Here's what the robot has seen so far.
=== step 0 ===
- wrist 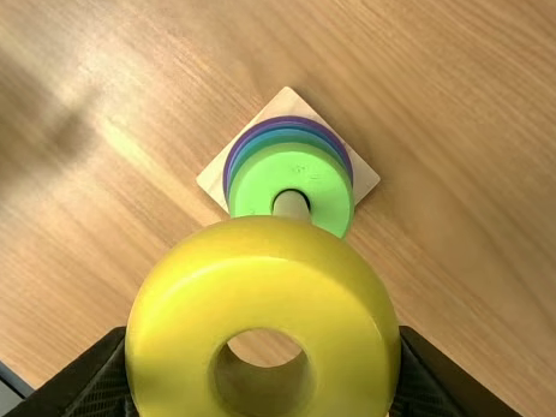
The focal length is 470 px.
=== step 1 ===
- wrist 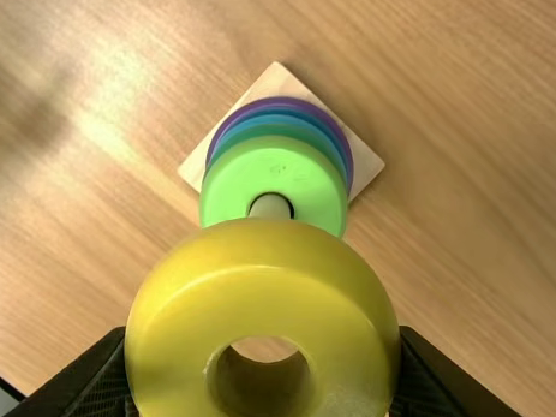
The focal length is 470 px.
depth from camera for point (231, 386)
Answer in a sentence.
From where the picture was taken, point (231, 386) is about 9 centimeters away.
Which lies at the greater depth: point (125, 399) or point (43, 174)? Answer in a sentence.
Out of point (125, 399) and point (43, 174), the one further from the camera is point (43, 174).
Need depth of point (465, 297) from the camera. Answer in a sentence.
Point (465, 297) has a depth from the camera of 30 centimeters.
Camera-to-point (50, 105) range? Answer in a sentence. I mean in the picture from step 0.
Measured from the camera, point (50, 105) is 30 centimeters away.
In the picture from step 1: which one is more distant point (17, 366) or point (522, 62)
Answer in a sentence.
Between point (17, 366) and point (522, 62), the one lying at greater depth is point (17, 366).
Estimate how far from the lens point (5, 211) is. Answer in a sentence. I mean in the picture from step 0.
The distance between the camera and point (5, 211) comes out to 32 centimeters.
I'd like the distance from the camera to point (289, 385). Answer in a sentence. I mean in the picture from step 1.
From the lens, point (289, 385) is about 9 centimeters away.
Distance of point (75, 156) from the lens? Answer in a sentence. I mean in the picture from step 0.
The distance between the lens and point (75, 156) is 31 centimeters.
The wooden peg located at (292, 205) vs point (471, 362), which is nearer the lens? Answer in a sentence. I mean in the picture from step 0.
Comparing how far the wooden peg located at (292, 205) and point (471, 362) are from the camera, the nearer is the wooden peg located at (292, 205).
